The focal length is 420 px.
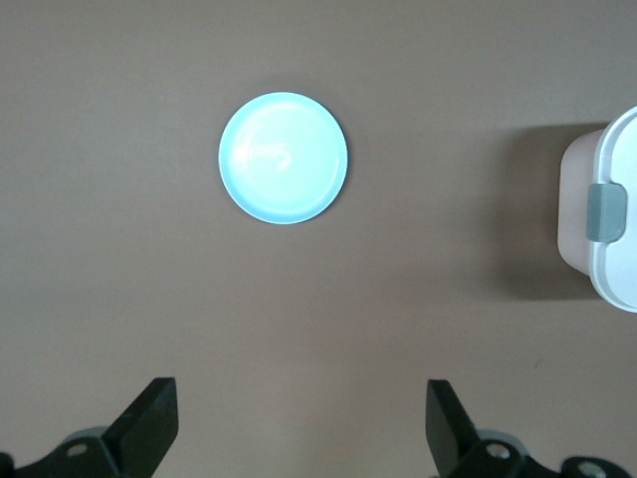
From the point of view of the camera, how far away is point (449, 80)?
0.595 m

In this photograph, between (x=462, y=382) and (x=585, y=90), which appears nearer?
(x=585, y=90)

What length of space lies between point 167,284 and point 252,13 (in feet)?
1.376

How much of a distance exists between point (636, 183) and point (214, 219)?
541mm

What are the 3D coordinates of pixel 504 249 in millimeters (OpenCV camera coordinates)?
(278, 16, 625)

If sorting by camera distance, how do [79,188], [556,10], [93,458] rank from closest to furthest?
[93,458]
[556,10]
[79,188]

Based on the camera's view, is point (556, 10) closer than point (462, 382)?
Yes

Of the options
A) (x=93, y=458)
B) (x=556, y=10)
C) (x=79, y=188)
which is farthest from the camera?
(x=79, y=188)

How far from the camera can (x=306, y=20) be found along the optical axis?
595mm

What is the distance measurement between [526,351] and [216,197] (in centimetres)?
53.1

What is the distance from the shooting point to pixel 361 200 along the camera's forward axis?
62.7 centimetres

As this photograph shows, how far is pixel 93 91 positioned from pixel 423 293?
1.888 feet

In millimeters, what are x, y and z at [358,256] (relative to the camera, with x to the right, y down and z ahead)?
(61, 26, 640)

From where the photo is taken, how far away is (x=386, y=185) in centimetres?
62.2

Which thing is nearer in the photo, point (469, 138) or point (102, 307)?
point (469, 138)

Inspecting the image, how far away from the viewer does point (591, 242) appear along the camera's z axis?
47.4 centimetres

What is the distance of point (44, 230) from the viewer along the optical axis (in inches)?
26.09

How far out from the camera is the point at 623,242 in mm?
462

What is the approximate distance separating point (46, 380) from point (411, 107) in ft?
2.375

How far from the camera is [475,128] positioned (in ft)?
1.977

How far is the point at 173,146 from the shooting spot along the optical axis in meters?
0.632

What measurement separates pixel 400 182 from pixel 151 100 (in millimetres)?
384

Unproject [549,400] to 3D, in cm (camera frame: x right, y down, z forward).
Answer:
(36.6, 25.6, 65.5)
